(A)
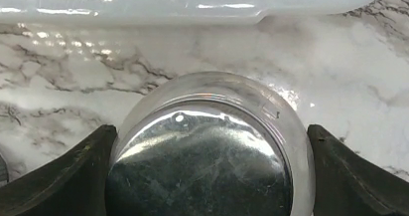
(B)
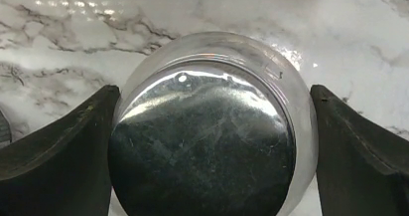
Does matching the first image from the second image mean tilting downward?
no
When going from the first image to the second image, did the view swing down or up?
down
